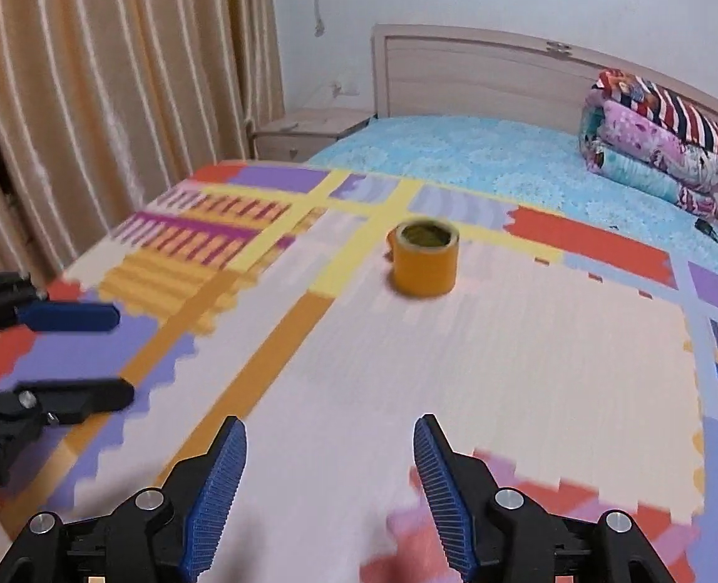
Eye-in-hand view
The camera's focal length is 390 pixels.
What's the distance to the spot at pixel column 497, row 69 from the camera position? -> It's 1.504 m away.
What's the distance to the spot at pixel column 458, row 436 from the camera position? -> It's 0.192 m away.
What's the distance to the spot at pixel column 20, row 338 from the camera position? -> It's 0.275 m away.
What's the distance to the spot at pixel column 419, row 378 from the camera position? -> It's 0.224 m away.
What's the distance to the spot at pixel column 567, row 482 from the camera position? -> It's 0.162 m away.
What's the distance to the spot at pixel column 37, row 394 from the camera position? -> It's 0.109 m away.
